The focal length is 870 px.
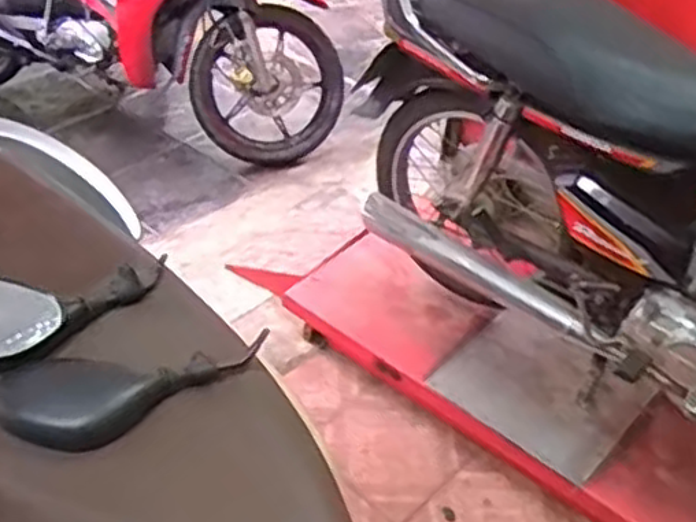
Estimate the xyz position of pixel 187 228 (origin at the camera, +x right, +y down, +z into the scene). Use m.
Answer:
(-0.488, -0.100, 2.630)

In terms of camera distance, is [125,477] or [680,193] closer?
[125,477]

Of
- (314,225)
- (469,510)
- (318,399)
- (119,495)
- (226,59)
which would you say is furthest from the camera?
(226,59)

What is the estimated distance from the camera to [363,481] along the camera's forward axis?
1855 millimetres

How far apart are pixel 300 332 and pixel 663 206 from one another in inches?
36.27

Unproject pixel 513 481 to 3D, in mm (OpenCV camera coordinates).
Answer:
(350, 468, 1871)

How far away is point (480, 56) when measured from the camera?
167.2 centimetres

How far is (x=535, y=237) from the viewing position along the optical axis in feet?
6.07

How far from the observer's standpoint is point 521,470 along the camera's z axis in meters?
1.87

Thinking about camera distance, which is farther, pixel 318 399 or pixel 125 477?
pixel 318 399

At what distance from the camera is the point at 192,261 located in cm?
233.4

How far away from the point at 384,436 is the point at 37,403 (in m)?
1.24

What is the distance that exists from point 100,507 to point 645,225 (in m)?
1.20

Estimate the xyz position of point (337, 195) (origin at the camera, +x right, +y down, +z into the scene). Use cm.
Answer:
(-3.1, -19.3, 257.0)

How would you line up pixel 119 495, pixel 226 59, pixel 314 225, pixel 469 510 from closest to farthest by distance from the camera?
1. pixel 119 495
2. pixel 469 510
3. pixel 314 225
4. pixel 226 59

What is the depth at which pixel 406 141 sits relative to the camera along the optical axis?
6.467 feet

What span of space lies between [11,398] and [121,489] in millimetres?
134

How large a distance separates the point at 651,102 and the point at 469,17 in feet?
1.22

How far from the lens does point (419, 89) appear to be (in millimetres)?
1886

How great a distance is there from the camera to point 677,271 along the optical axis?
5.439ft

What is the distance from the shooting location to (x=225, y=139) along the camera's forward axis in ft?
9.56

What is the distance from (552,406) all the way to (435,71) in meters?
0.75

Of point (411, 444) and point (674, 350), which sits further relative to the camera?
point (411, 444)
